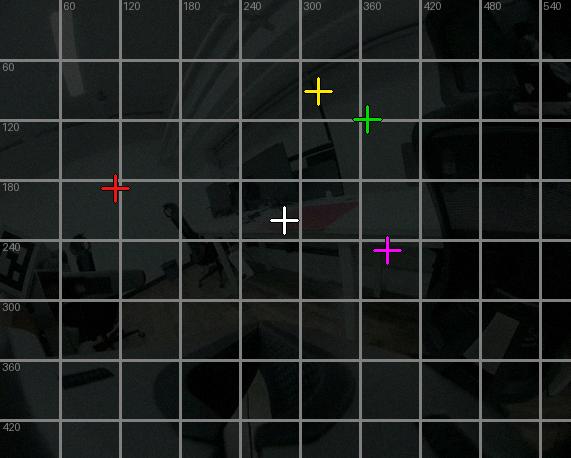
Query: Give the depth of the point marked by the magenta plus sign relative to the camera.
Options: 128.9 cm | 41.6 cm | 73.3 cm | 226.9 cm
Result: 128.9 cm
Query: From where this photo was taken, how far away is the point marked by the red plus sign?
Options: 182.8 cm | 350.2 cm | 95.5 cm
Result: 182.8 cm
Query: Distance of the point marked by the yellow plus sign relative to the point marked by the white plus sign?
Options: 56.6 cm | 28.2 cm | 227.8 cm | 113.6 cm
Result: 113.6 cm
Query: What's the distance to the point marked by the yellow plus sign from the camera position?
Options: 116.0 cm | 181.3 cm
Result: 116.0 cm
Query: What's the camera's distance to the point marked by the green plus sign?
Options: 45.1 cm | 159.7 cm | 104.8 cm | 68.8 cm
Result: 104.8 cm
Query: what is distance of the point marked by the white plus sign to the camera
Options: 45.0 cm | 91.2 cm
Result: 91.2 cm
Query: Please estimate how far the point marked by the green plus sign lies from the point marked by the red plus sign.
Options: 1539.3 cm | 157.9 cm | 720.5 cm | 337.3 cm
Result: 337.3 cm
